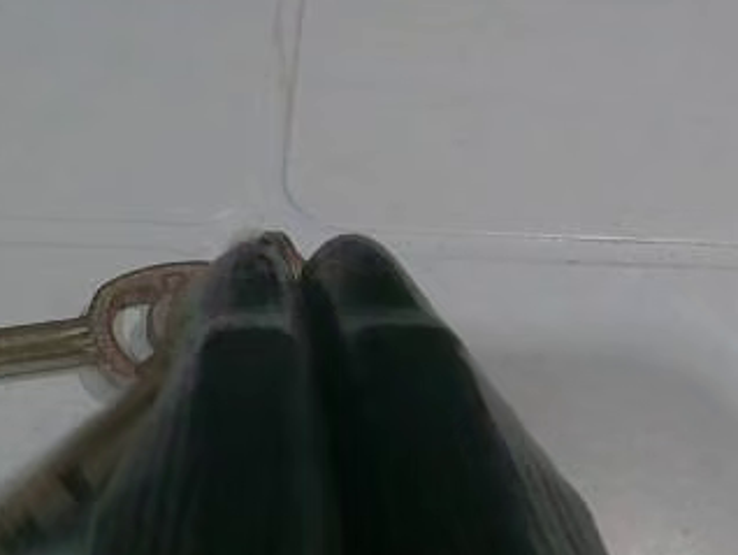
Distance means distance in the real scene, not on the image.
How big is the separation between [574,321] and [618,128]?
0.03 meters

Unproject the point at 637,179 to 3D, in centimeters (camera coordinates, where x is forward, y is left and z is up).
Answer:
(14.5, -3.9, 1.5)

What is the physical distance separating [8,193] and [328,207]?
0.153 ft

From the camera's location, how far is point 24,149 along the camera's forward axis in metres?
0.14

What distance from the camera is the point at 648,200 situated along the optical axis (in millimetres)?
146

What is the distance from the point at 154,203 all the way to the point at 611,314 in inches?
2.59

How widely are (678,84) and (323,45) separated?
60mm

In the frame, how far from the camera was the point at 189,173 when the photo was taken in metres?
0.14

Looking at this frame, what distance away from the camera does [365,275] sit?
8.5 cm

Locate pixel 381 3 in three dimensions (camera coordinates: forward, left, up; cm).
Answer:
(17.1, -0.2, 5.0)

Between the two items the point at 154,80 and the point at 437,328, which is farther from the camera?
the point at 154,80

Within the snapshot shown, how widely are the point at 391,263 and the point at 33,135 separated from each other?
7.5 cm

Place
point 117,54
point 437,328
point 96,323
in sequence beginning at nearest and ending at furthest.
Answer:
point 437,328
point 96,323
point 117,54

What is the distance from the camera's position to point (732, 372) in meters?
0.13

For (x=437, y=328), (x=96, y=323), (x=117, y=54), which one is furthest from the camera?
(x=117, y=54)

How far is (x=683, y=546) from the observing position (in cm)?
11.1

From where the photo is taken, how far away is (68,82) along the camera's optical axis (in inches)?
5.63

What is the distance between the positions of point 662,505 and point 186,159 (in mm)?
79

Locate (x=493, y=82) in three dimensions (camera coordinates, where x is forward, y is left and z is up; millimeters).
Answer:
(168, -21, 34)

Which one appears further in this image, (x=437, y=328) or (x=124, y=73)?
(x=124, y=73)

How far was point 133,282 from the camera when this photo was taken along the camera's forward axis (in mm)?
116

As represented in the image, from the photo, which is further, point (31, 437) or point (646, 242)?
point (646, 242)

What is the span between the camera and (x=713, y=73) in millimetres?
171
